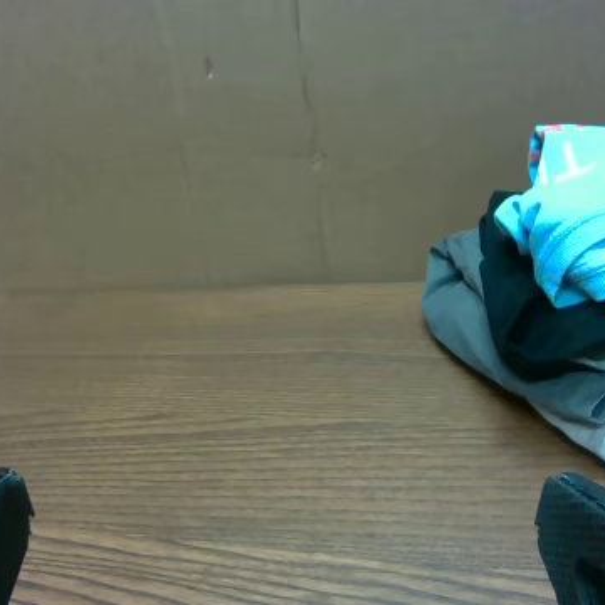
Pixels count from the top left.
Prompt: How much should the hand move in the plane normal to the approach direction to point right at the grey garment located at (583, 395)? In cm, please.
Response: 18.1cm to the right and 11.8cm down

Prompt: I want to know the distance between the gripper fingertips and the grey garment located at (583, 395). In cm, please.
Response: 29.7cm

